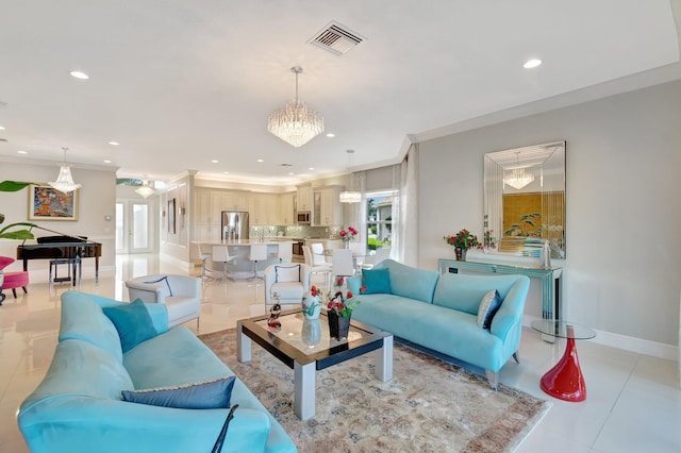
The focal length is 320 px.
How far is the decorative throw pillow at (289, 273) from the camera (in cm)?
489.3
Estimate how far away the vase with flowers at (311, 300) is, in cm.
290.2
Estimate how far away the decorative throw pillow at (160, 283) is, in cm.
395.3
